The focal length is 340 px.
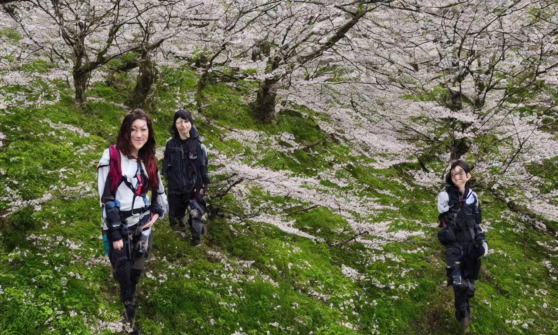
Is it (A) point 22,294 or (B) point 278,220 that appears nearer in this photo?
(A) point 22,294

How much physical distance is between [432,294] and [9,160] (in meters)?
8.24

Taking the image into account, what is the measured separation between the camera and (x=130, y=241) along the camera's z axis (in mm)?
3291

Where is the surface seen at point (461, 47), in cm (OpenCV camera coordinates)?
(445, -294, 830)

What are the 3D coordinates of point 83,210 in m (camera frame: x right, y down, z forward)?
(-3.24, 0.70, 5.61)

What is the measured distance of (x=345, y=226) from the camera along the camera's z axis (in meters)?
8.10

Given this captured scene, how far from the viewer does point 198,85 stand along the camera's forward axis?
1122 centimetres

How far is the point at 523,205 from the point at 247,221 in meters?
7.24

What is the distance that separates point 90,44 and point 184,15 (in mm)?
4311

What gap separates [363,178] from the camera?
34.0 ft

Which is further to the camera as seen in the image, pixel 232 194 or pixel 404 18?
pixel 404 18

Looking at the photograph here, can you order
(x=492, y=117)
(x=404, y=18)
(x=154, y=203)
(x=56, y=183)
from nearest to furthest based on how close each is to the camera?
(x=154, y=203), (x=56, y=183), (x=492, y=117), (x=404, y=18)

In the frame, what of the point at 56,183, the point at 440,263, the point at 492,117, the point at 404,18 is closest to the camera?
the point at 56,183

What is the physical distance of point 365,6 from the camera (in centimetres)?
874

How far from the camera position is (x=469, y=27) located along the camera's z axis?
8.23 m

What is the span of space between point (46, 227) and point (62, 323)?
6.34ft

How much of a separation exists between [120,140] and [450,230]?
170 inches

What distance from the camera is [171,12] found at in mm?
10383

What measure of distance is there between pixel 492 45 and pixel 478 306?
270 inches

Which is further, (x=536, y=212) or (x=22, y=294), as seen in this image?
(x=536, y=212)

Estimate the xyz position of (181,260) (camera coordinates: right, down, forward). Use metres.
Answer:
(-1.51, 1.45, 5.27)

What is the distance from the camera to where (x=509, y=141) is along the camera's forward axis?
11078 millimetres

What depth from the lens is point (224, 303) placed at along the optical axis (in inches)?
190
